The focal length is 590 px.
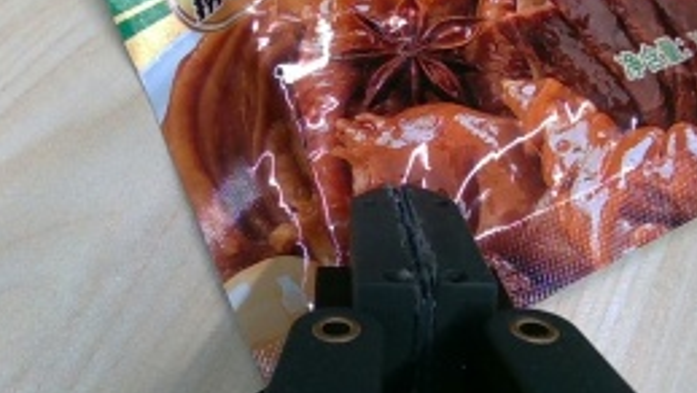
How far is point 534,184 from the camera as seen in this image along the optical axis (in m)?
0.119

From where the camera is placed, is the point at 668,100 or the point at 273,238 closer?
the point at 273,238

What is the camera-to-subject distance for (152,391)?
10.2cm

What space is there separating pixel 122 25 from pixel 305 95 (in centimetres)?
4.5

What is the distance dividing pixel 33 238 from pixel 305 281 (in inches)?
2.07

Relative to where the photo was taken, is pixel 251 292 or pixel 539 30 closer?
pixel 251 292

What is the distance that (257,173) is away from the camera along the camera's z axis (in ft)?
0.371

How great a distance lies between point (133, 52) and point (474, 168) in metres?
0.076

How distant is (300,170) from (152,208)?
31 millimetres

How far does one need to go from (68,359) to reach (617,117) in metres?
0.120

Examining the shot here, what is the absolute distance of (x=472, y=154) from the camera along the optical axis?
0.117 metres

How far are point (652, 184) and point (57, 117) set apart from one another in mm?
127

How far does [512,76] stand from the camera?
0.410 ft

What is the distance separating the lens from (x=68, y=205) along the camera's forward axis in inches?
4.47

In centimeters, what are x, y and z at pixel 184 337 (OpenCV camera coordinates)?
(-3.0, 2.6, 10.6)

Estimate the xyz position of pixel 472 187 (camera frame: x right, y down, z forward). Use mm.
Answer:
(24, -2, 115)

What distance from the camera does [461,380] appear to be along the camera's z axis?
3.00 inches

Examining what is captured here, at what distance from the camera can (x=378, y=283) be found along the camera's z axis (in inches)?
2.91

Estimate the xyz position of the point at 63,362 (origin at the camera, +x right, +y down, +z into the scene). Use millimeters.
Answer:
(-50, 29, 102)

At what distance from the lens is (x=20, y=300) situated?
0.105 m
